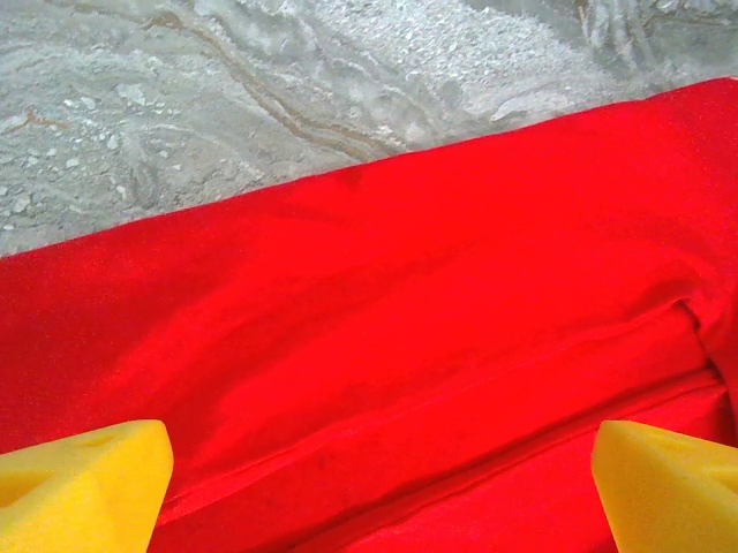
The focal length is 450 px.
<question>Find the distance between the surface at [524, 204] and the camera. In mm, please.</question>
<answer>212</answer>
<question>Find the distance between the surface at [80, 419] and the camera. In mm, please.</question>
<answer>157</answer>
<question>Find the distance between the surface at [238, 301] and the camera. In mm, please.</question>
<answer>173</answer>
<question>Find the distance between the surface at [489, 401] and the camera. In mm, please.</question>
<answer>202</answer>
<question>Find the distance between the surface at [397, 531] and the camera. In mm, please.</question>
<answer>182</answer>
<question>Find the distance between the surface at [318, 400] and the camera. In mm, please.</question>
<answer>179</answer>
